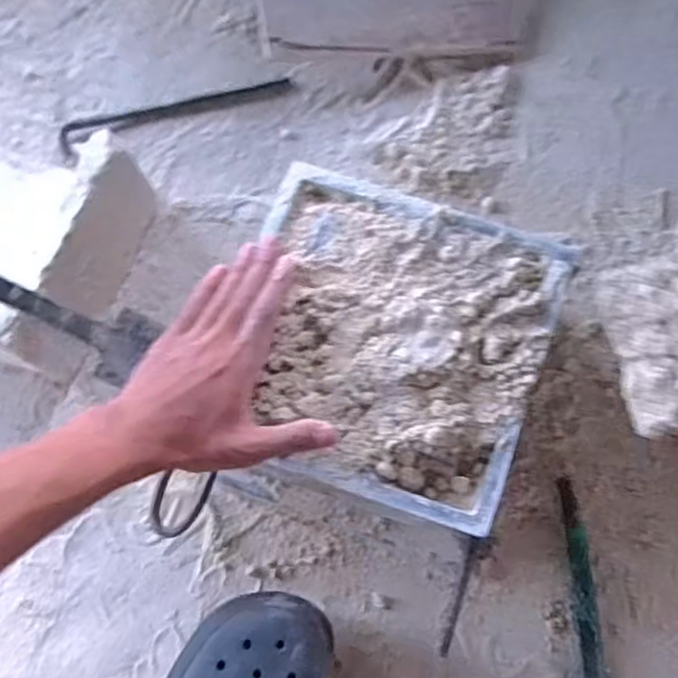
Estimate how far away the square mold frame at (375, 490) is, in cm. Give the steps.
Edges: (426, 199), (334, 494)
Real size ≈ 22.5 cm
Apparent size = √((426 - 334)² + (494 - 199)²) = 309 px
Focal length ≈ 700 px
Depth = focal length × real size / apparent size = 700 × 22.5 / 309 = 51.0 cm
